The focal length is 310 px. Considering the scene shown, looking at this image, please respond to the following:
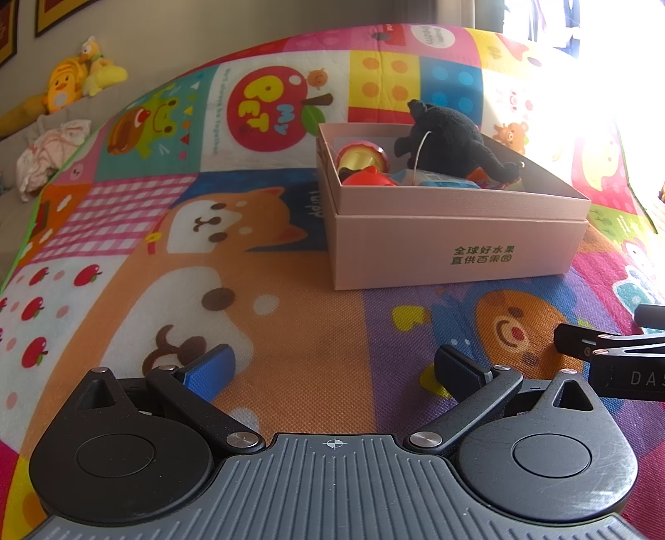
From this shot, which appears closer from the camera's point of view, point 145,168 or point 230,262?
point 230,262

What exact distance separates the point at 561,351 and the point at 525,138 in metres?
0.40

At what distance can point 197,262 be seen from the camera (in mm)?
224

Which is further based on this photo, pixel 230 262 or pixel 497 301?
pixel 230 262

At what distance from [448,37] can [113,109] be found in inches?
44.59

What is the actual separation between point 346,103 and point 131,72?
47.20 inches

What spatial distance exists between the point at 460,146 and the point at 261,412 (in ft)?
0.80

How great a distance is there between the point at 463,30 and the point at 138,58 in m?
1.26

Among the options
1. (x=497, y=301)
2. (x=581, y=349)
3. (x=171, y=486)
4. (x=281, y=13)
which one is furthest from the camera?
(x=281, y=13)

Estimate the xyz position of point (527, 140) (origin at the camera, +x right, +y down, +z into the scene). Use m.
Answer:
(0.309, -0.214, 0.390)

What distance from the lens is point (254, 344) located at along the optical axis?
0.16 meters

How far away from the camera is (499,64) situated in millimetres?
355

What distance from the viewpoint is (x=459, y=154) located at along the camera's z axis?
0.773ft

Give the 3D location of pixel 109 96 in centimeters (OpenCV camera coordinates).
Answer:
(-84.4, -67.0, 79.9)

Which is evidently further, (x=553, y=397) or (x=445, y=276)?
(x=445, y=276)

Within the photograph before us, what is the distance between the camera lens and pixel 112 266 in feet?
0.72

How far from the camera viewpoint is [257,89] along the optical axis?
36.8 cm

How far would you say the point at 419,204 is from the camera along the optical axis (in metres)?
0.16

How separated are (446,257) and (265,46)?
0.44 m

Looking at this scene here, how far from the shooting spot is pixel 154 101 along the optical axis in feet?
1.24

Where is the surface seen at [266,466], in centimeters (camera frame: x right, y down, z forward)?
(-1.3, 3.9, 5.3)

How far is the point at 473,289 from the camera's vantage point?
19.7 cm

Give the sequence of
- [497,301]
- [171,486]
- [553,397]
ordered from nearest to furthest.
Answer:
[171,486] → [553,397] → [497,301]
